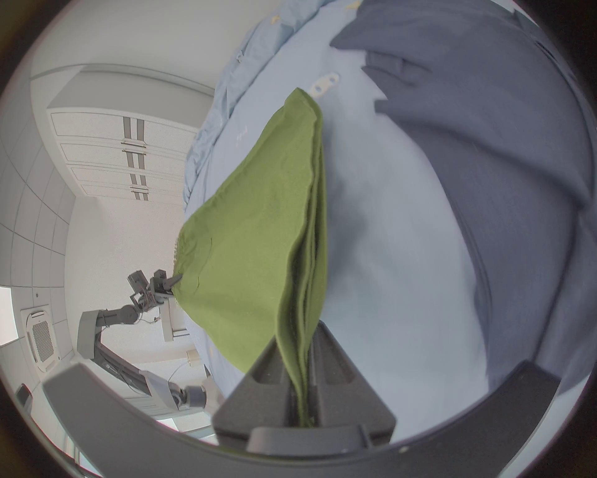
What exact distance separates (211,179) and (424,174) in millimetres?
558

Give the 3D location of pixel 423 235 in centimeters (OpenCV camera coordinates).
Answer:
(7.2, -0.3, 7.8)

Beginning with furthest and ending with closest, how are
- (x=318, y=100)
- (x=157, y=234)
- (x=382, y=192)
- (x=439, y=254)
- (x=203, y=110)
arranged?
1. (x=157, y=234)
2. (x=203, y=110)
3. (x=318, y=100)
4. (x=382, y=192)
5. (x=439, y=254)

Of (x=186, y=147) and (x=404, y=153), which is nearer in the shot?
(x=404, y=153)

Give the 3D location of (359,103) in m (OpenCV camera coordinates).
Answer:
(0.054, -0.120, 0.110)

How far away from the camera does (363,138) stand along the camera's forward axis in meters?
0.109

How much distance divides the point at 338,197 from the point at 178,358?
4.204 meters

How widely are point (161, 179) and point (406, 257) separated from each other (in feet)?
7.185

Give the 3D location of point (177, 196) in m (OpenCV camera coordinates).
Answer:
(-1.621, -0.587, 1.822)

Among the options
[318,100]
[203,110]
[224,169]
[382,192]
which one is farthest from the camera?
[203,110]

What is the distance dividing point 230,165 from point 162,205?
2514 millimetres

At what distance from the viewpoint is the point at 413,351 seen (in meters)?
0.072

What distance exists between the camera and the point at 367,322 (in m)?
0.097

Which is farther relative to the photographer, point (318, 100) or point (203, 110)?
point (203, 110)

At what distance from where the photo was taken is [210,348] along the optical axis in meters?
0.402

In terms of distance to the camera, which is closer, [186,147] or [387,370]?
[387,370]

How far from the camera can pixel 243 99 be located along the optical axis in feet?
1.192

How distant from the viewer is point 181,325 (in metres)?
2.616

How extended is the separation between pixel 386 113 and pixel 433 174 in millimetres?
55

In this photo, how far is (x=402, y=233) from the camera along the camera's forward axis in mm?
87

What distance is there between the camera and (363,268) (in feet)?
0.343

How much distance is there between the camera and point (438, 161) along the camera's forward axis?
0.228 feet
